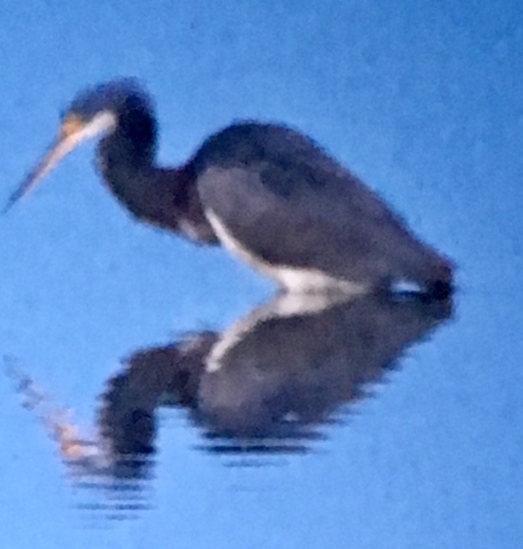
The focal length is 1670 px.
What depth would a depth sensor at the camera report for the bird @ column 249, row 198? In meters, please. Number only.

1.6

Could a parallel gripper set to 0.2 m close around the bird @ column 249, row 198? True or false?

True

